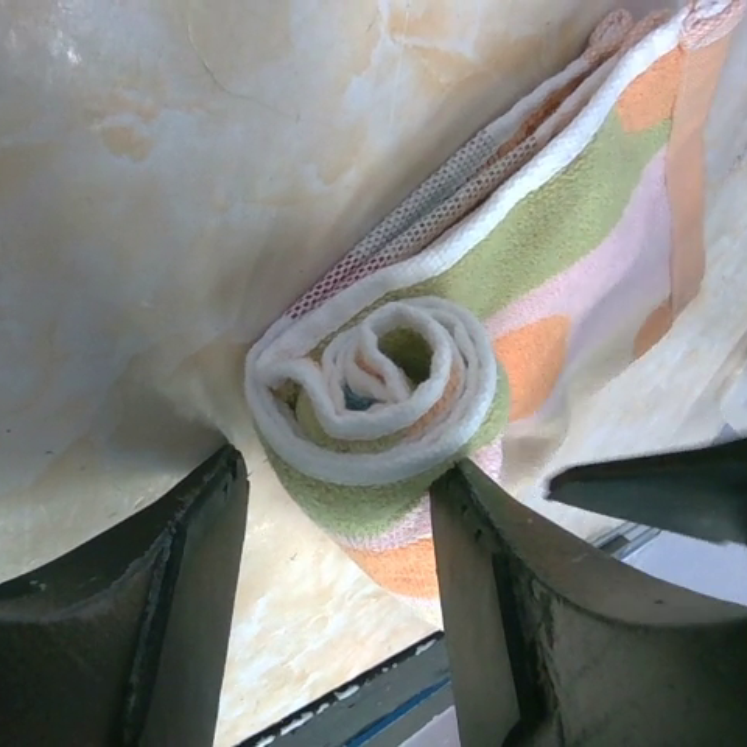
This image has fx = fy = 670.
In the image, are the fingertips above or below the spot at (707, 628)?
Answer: above
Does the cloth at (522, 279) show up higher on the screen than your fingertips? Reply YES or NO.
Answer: YES
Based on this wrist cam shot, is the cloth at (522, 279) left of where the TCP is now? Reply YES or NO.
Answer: NO
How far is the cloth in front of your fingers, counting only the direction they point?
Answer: 3.5 cm
